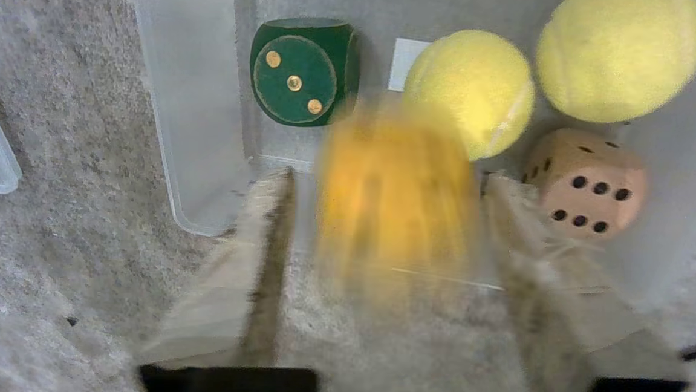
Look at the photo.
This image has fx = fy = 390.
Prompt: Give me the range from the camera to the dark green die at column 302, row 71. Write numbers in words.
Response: one hundred ninety-six millimetres

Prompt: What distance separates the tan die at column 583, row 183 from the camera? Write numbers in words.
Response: one hundred ninety-four millimetres

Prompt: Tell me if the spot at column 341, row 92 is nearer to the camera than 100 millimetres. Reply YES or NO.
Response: NO

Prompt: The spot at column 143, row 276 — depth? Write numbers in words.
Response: three hundred seventy-three millimetres

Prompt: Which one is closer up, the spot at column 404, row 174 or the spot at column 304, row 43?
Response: the spot at column 404, row 174

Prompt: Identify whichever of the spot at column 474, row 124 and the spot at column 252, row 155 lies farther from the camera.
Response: the spot at column 252, row 155

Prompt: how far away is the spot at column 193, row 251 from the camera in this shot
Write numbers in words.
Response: three hundred forty-three millimetres

